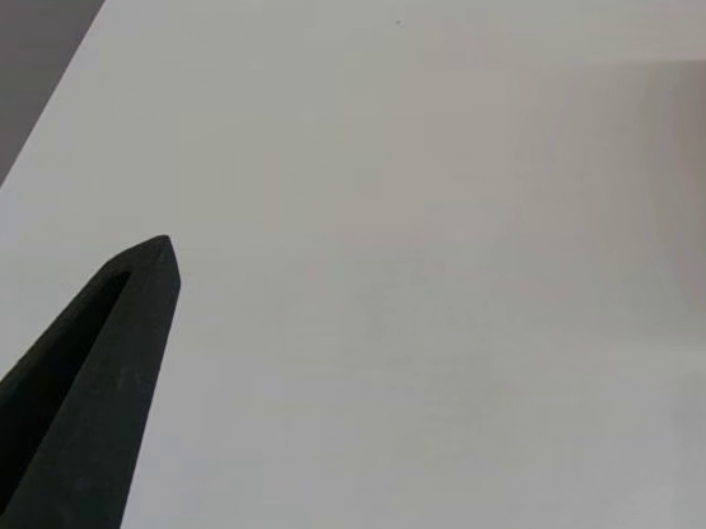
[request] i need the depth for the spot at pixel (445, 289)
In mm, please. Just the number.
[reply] 373
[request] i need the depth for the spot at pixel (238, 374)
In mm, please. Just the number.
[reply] 353
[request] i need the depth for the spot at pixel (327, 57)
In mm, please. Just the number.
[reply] 521
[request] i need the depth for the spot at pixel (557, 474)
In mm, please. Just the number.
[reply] 299
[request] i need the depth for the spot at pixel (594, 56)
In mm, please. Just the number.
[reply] 495
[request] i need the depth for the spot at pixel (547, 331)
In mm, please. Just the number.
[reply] 348
